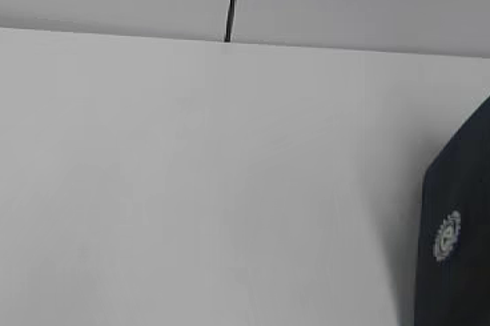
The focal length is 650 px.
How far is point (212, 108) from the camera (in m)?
0.53
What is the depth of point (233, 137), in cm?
50.0
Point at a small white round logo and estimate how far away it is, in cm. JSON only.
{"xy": [449, 236], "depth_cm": 36.1}
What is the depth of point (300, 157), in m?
0.48
